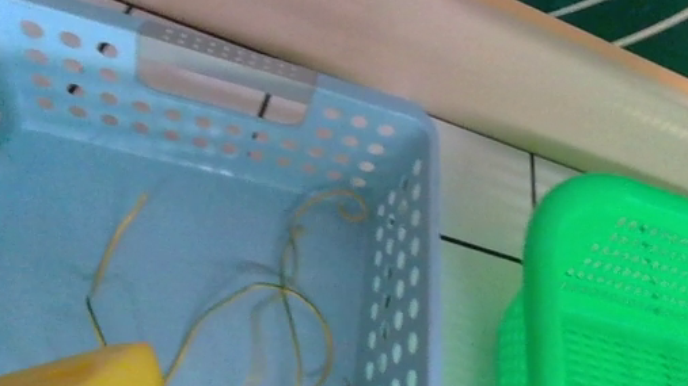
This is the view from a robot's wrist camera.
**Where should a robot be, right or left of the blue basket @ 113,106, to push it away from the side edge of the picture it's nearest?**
Left

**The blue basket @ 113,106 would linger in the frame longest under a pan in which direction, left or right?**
Left

